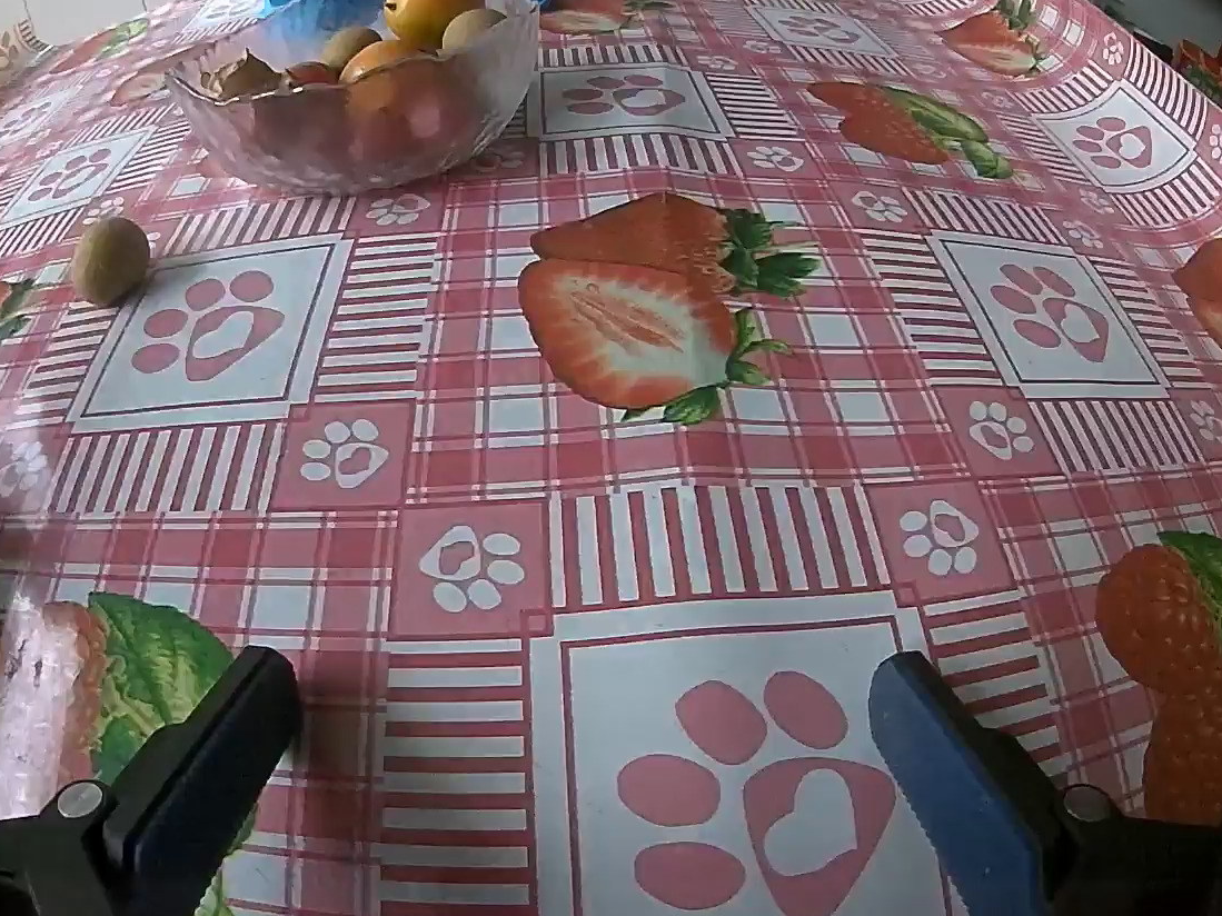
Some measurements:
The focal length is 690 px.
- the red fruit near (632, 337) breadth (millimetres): 49
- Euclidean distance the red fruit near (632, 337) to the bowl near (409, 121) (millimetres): 92
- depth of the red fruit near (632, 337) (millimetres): 162
